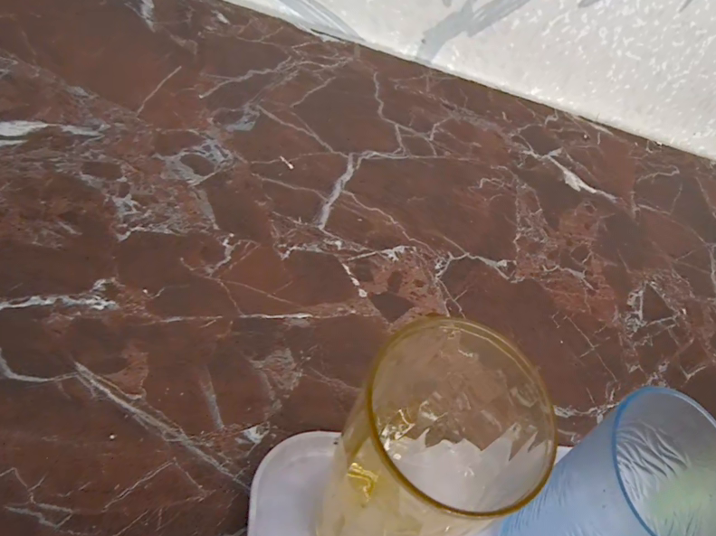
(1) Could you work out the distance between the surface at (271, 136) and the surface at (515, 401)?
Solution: 12.0 inches
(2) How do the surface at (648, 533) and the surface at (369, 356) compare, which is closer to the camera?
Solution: the surface at (648, 533)
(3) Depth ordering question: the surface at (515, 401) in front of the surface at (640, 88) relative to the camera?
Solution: yes
